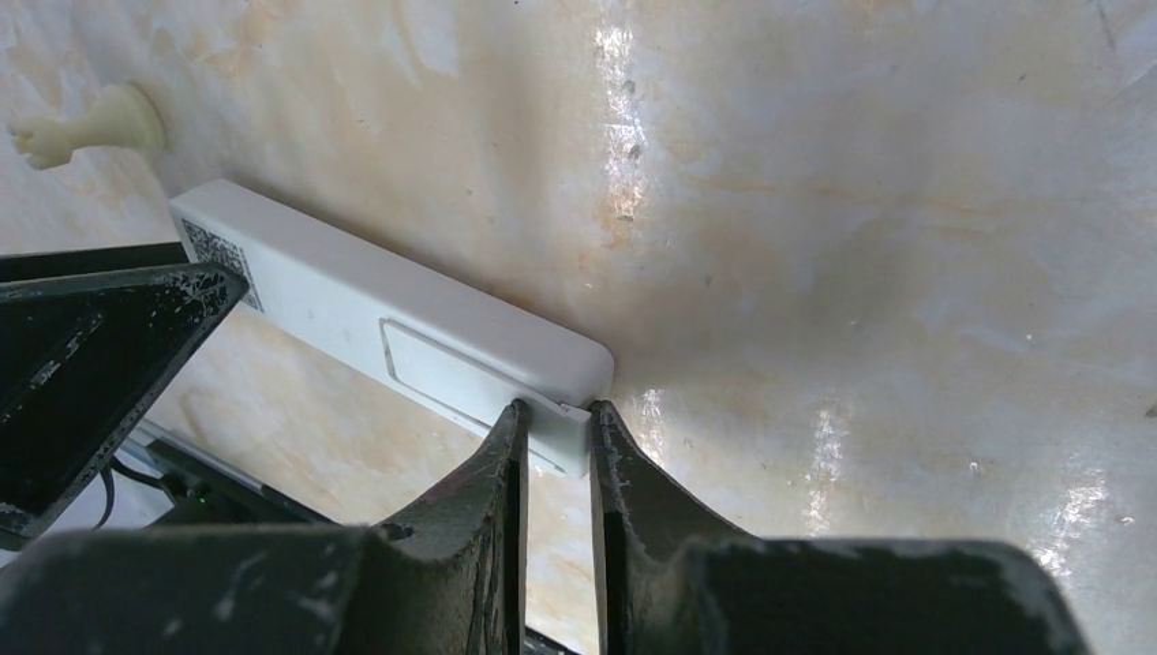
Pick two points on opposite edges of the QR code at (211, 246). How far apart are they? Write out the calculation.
Actual size ≈ 3.2 cm
Opposite edges: (181, 219), (256, 287)
Apparent size = sqrt((256 - 181)^2 + (287 - 219)^2) = 101 px
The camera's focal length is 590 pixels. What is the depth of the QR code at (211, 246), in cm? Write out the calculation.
Depth = focal length * actual size / apparent size = 590 * 3.2 / 101 = 18.7 cm
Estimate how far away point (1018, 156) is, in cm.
8.5
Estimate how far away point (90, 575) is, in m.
0.03
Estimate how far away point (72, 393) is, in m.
0.16
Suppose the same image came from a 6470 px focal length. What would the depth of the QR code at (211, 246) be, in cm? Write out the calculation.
Depth = focal length * actual size / apparent size = 6470 * 3.2 / 101 = 205.0 cm
